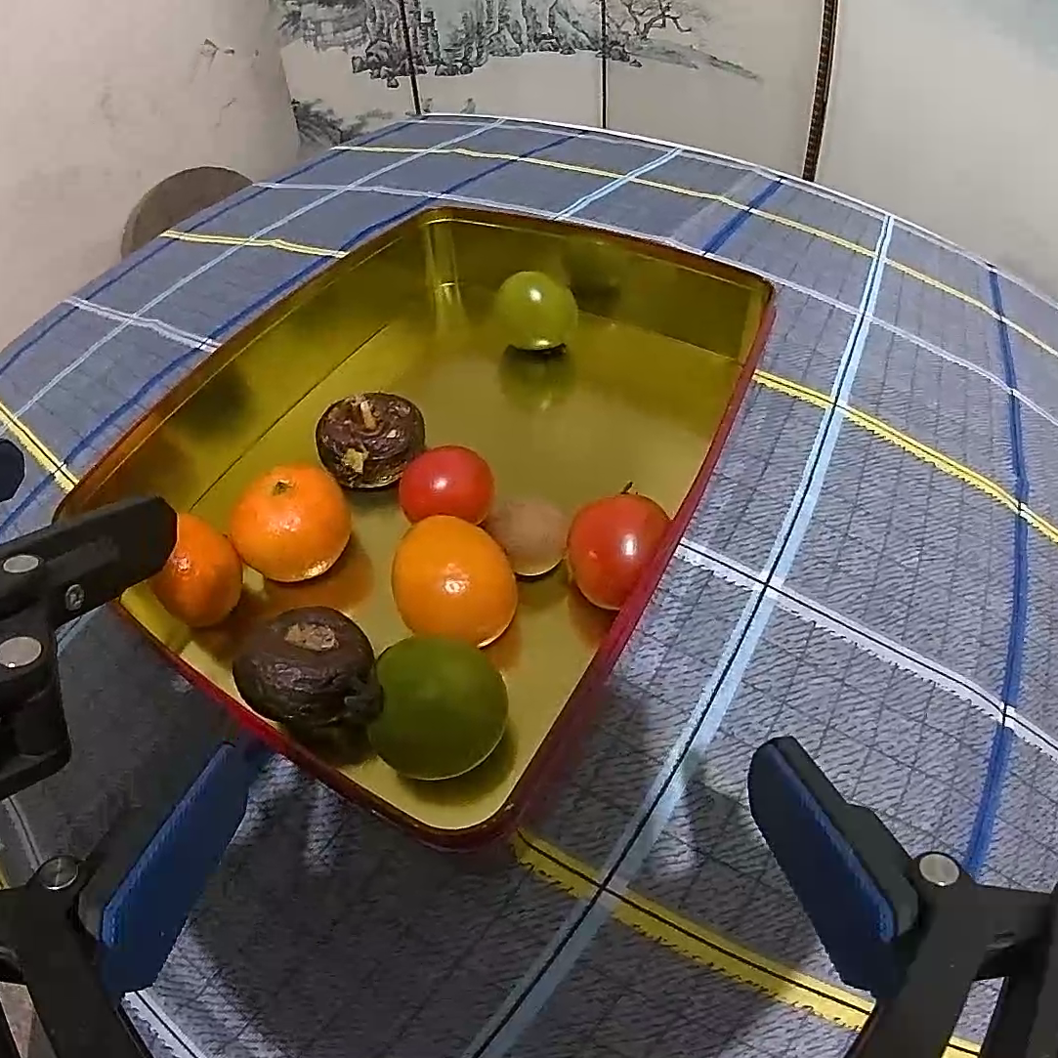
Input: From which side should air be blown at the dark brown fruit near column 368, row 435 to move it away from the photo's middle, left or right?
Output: right
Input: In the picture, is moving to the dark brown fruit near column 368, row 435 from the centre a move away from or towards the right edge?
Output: away from
